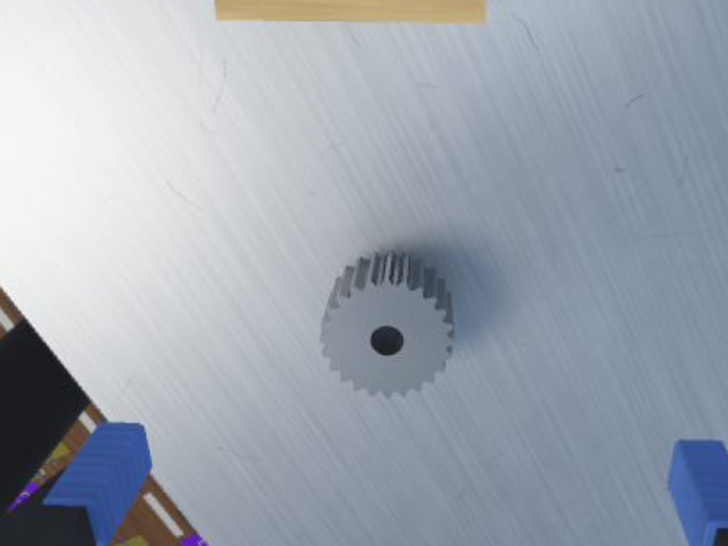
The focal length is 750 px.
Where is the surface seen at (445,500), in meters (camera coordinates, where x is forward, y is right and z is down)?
(0.254, 0.028, 0.078)

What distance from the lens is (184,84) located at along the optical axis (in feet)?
0.68

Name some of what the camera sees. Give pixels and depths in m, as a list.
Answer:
- gear (397,304): 0.202 m

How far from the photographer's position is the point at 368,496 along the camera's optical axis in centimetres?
25.6

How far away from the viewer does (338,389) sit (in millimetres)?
240

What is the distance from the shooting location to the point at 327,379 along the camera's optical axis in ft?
0.78

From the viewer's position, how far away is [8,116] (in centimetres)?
21.4

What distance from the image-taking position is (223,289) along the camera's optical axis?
22.9cm

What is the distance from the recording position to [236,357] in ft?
0.78

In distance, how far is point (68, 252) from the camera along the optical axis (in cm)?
22.8

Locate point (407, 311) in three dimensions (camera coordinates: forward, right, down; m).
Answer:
(0.203, 0.012, 0.011)
